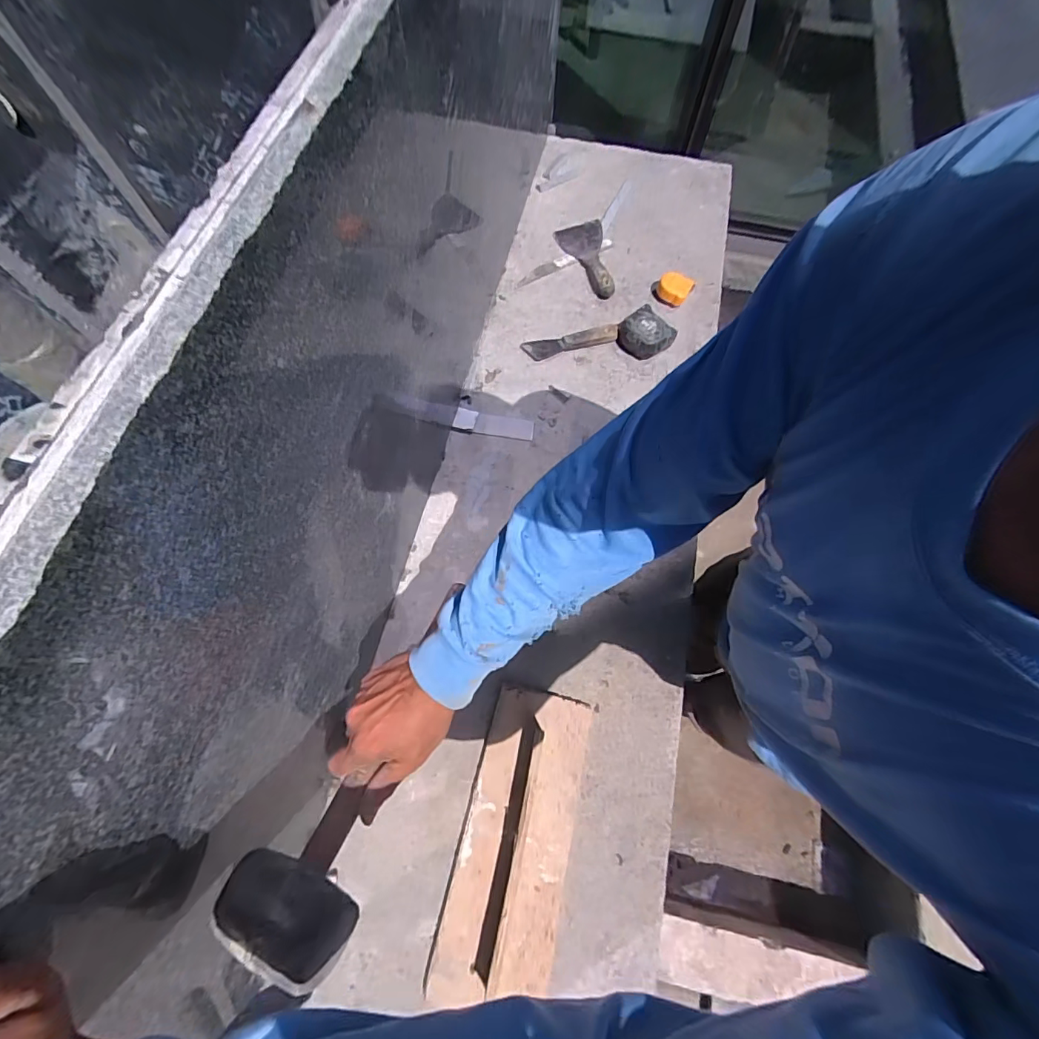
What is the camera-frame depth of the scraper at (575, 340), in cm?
85.8
